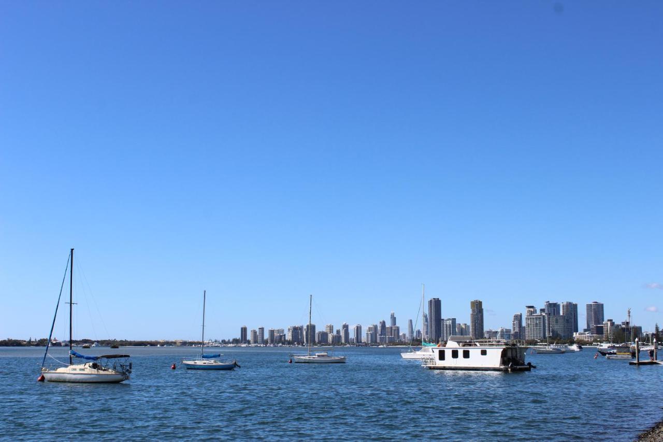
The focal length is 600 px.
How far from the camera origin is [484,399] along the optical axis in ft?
184

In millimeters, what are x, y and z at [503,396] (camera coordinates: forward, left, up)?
(59062, -16862, -17192)

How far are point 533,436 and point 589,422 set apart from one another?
815 centimetres

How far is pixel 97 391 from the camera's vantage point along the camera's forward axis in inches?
2485

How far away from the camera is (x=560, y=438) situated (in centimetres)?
3747

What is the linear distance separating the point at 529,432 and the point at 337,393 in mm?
27595

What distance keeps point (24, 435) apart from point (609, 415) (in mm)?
42563

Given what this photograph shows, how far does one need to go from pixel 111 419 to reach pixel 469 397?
32.5 metres

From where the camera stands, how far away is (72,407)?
51.7m

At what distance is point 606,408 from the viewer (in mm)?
51219

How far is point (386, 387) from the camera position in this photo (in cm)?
7081

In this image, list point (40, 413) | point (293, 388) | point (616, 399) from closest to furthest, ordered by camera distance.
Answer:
1. point (40, 413)
2. point (616, 399)
3. point (293, 388)

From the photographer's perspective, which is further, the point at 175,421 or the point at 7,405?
the point at 7,405

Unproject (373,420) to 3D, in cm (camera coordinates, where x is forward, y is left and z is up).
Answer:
(4409, -309, -1462)

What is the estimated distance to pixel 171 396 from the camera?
201ft

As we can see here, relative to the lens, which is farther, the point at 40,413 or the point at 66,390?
the point at 66,390

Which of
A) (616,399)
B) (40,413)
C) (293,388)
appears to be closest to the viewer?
(40,413)

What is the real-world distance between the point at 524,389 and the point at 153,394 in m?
39.7

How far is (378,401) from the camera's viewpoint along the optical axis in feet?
183

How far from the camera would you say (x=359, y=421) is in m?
43.6

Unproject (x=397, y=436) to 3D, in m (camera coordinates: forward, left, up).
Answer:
(37.69, -4.11, -13.50)

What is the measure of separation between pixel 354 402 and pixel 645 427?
78.2ft
